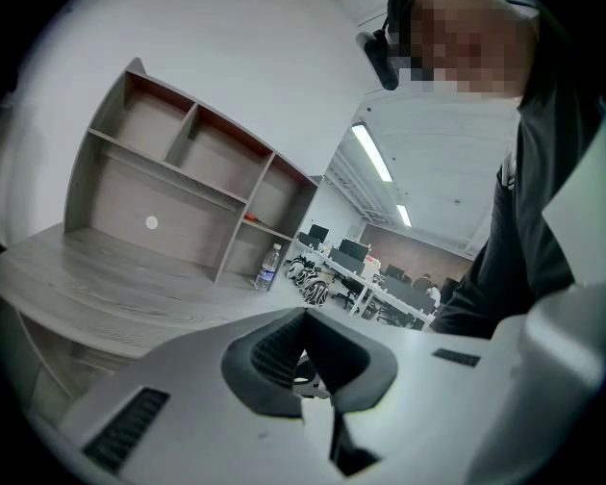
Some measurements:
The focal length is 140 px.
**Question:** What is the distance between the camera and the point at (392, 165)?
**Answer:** 233.2 centimeters from the camera.

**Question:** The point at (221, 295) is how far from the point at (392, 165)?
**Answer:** About 321.5 centimeters, straight-line.

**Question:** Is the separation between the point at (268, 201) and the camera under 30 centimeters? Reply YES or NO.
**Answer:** NO.

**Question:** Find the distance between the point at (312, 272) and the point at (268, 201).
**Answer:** About 229.0 centimeters, straight-line.

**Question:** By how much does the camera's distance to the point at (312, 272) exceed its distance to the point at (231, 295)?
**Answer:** Around 229.3 centimeters, I think.

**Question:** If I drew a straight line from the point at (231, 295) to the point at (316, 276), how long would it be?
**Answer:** My estimate is 232.7 centimeters.

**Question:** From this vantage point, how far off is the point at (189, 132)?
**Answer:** The camera is 35.0 centimeters from the point at (189, 132).

